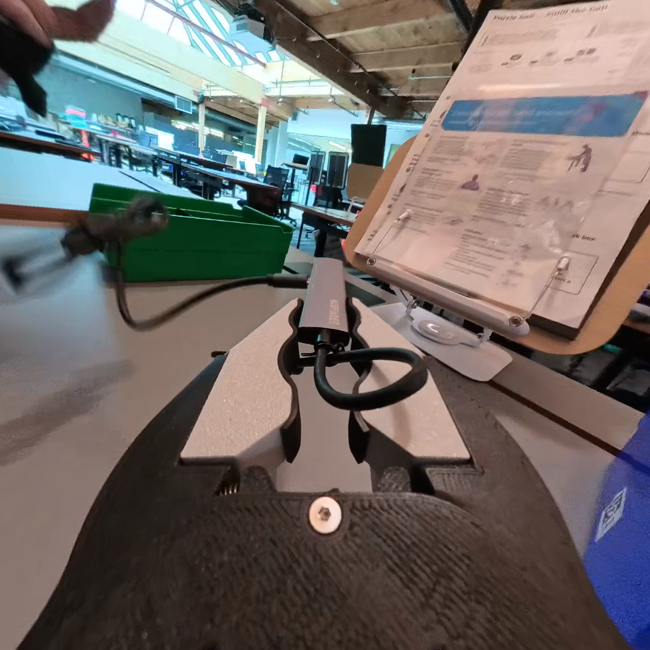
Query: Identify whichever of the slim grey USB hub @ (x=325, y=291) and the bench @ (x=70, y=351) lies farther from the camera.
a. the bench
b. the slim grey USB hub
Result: a. the bench
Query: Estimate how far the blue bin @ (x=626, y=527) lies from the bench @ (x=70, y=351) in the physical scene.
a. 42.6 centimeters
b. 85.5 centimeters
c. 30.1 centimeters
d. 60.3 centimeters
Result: a. 42.6 centimeters
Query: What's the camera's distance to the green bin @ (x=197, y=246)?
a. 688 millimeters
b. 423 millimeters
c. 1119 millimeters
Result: b. 423 millimeters
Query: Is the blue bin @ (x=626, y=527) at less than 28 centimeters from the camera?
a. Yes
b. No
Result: a. Yes
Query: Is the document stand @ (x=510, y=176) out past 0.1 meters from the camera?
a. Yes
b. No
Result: a. Yes
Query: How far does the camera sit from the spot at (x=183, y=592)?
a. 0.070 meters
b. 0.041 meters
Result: b. 0.041 meters
